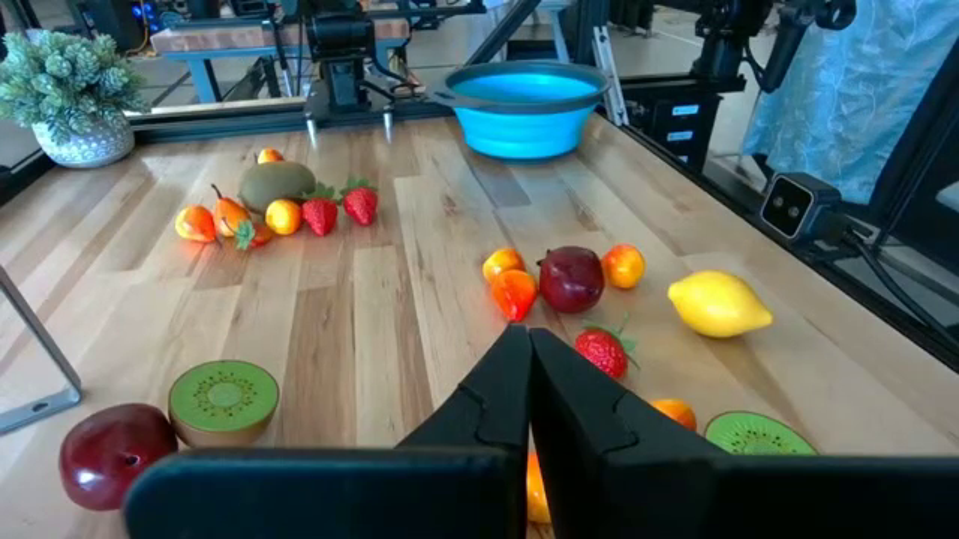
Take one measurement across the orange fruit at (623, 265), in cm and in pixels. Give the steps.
Physical size ≈ 3.2 cm
Edge pixels: (609, 251), (639, 281)
Size in pixels = √((639 - 609)² + (281 - 251)²) = 42 px
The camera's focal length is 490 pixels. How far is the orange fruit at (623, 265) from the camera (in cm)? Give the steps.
Depth = focal length × physical size / size in pixels = 490 × 3.2 / 42 = 37.3 cm
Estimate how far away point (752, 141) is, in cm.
258.1
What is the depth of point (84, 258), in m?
0.431
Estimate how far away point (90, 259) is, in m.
0.428
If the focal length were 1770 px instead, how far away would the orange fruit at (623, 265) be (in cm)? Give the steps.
Depth = focal length × physical size / size in pixels = 1770 × 3.2 / 42 = 134.9 cm
